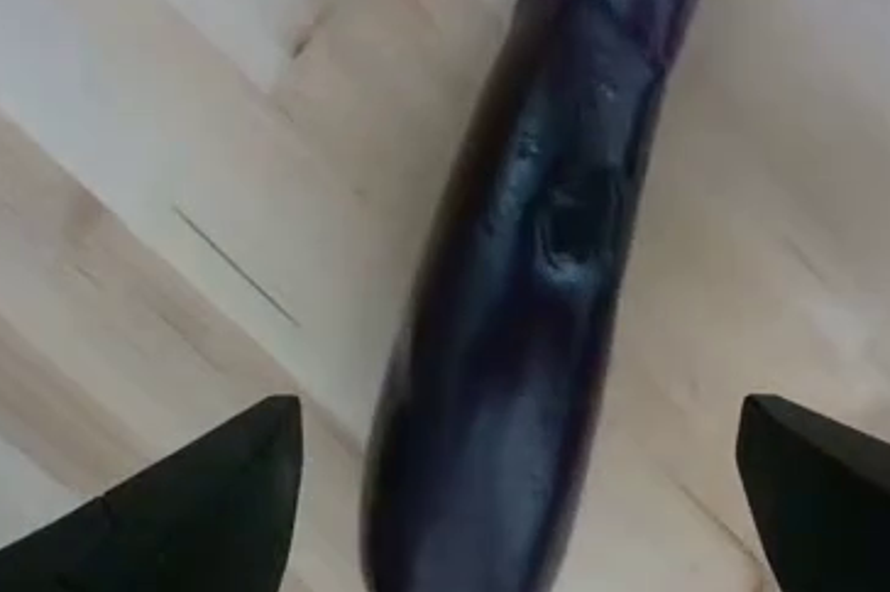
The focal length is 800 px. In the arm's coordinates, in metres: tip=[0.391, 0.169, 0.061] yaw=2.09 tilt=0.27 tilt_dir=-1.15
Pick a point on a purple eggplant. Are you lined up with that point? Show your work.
Purple eggplant: at (529, 309)
Spot straight below the gripper: (573, 364)
Error right in the image ≈ -0.008 m
Error up in the image ≈ 0.009 m
Image right, in the arm's axes = (cos(yaw), sin(yaw)) = (cos(2.09), sin(2.09)) = (-0.496, 0.868)
Image up, in the arm's axes = (-sin(yaw), cos(yaw)) = (-0.868, -0.496)
Move = error right × image right + error up × image up = -0.008 × (-0.496, 0.868) + 0.009 × (-0.868, -0.496) = (-0.004, -0.011) m
Target = tip + move = (0.391, 0.169) + (-0.004, -0.011) = (0.387, 0.158) m
Length of the move = √((-0.004)² + (-0.011)²) = 0.012 m
Lined up (within 0.02 m)? 0.012 < 0.02, so yes
